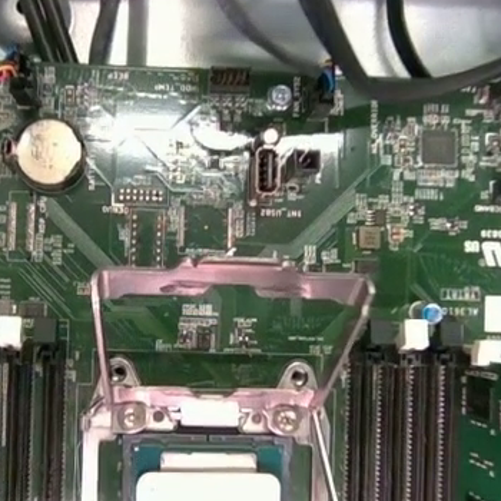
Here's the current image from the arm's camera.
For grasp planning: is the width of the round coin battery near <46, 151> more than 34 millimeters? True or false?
false

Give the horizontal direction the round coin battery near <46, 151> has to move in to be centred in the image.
right

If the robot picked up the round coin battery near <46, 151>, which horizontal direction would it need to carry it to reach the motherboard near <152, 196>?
right

